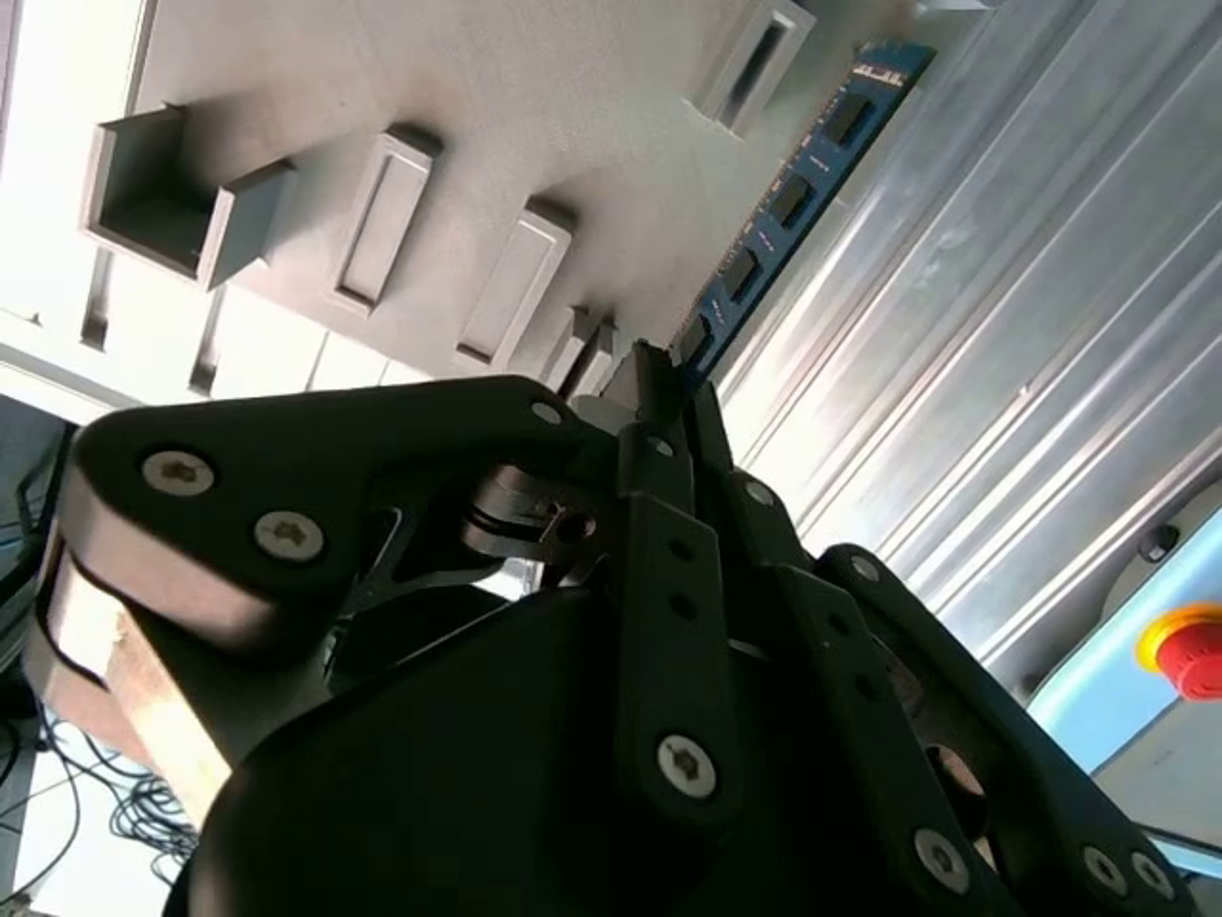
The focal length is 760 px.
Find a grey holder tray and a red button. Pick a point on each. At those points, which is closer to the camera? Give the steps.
Grey holder tray: pixel (480, 79), depth ≈ 22.5 cm
Red button: pixel (1194, 652), depth ≈ 27.8 cm
Compare the depths: 22.5 < 27.8
Closer: grey holder tray
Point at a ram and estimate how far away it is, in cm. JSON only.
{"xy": [802, 182], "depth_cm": 15.2}
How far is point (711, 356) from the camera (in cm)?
15.6
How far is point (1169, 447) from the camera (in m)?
0.295
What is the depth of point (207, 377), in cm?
28.6
